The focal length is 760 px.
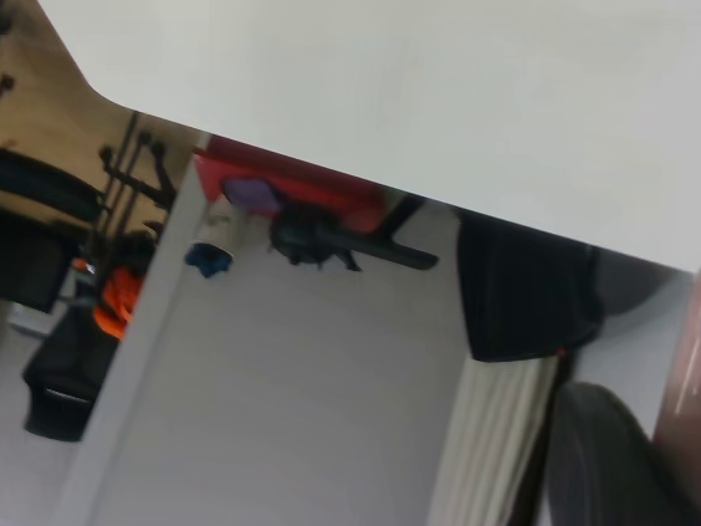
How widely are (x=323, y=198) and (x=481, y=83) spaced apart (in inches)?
39.30

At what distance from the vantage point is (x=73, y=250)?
11.151 ft

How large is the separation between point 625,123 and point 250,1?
24.5 cm

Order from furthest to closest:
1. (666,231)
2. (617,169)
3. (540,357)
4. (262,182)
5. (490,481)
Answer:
(262,182)
(490,481)
(540,357)
(666,231)
(617,169)

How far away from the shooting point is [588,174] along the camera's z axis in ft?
1.83

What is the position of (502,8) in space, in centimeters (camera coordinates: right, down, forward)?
(8.1, -13.6, 40.7)

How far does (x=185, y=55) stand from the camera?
56.8cm

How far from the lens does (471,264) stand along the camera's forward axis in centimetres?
131.4

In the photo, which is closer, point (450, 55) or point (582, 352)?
point (450, 55)

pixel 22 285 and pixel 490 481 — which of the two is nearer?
pixel 490 481

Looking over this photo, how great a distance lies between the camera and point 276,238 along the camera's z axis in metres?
1.51

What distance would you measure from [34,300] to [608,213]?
311.3 centimetres

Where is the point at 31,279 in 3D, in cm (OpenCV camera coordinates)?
(-136.7, 6.9, 329.7)

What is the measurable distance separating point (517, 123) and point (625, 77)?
0.309ft

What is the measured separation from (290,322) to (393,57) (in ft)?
3.79

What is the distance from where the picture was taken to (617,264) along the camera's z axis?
42.69 inches

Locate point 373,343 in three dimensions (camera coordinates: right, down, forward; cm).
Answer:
(4.8, 16.9, 158.9)

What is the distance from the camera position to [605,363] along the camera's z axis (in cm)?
110.9

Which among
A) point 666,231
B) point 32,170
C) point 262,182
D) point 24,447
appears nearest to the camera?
point 666,231

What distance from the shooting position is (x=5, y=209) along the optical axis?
3296 millimetres

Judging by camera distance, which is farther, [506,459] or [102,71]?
[506,459]

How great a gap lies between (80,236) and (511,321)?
8.675 feet

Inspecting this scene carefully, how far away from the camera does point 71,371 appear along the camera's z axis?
3.67 metres
